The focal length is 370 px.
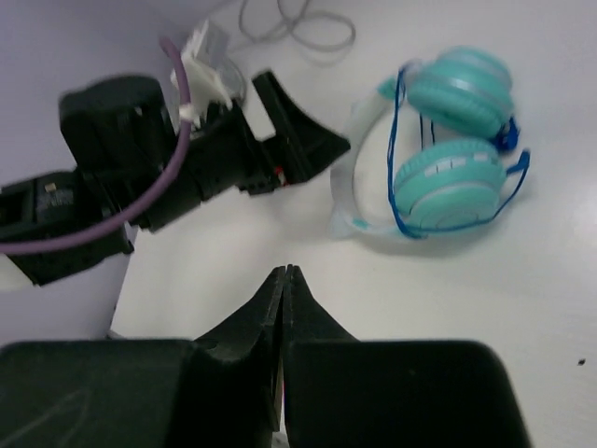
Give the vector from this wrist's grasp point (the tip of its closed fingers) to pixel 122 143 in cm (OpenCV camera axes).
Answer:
(-11.4, -7.5, 9.7)

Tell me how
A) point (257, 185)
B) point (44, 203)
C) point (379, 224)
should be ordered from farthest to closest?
point (379, 224), point (257, 185), point (44, 203)

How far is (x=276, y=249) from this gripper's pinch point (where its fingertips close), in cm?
32.4

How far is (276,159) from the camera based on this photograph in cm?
33.0

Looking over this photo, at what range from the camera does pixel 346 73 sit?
47.3 cm

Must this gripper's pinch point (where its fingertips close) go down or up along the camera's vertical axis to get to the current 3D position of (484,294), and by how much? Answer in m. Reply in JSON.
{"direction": "down", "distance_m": 0.036}

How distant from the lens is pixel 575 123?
0.29m

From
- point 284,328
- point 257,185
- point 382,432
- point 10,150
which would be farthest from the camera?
point 10,150

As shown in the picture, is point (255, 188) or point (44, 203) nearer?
point (44, 203)

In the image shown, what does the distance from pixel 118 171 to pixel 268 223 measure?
252 mm

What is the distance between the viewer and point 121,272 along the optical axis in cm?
79.6

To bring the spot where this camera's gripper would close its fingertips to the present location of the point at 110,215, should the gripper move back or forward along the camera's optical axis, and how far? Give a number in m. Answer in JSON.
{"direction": "forward", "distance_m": 0.124}

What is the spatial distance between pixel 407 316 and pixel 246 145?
0.697ft

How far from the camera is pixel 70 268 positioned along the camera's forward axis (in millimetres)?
279

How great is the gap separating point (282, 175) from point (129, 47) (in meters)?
0.68

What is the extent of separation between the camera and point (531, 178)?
30.0cm

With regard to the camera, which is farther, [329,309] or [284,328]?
[329,309]

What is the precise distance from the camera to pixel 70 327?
72.6 cm

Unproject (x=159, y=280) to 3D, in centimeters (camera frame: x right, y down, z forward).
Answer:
(-24.5, 9.4, 64.2)

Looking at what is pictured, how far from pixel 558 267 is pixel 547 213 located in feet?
0.14

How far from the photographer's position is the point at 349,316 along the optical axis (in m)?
0.38

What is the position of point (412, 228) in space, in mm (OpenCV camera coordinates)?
(95, 1, 310)

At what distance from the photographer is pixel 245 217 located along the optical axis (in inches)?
20.92

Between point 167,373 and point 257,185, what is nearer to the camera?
point 167,373

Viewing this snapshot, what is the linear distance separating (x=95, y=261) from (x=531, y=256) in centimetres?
34.0

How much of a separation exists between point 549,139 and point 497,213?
0.07m

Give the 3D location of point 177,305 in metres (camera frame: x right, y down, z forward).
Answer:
(-0.196, 0.126, 0.588)
